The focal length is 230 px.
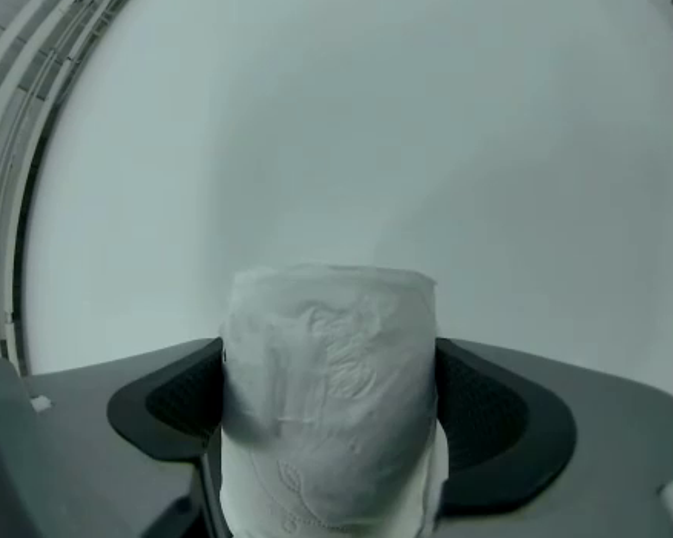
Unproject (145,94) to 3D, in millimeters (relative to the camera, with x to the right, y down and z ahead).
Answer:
(-314, -267, 240)

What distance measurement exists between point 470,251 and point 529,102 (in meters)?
0.139

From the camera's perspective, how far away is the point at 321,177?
17.8cm

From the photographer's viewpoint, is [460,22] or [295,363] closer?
[295,363]

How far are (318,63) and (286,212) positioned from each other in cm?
15.5

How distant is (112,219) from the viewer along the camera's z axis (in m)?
0.251

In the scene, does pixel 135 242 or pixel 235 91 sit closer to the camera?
pixel 235 91

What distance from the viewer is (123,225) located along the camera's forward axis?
243 millimetres

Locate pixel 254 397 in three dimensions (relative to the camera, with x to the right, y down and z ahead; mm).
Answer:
(-26, 42, 71)

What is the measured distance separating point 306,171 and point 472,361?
173 mm

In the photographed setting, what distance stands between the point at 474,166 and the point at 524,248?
7.1 centimetres

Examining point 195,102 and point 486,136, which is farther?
point 195,102

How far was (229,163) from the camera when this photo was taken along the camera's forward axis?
7.83 inches

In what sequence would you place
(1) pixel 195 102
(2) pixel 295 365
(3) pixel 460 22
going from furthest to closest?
(1) pixel 195 102, (3) pixel 460 22, (2) pixel 295 365

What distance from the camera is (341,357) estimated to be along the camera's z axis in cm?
6.9

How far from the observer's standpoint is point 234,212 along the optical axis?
0.199m

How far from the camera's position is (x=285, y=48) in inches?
7.07

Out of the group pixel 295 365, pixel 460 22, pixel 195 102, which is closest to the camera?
pixel 295 365

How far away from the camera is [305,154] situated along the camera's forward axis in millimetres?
180

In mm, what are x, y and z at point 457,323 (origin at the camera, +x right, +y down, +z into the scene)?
(86, 41, 160)

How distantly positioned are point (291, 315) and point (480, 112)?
0.201 m

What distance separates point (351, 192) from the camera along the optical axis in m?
0.173

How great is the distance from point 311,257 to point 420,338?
12.1 cm
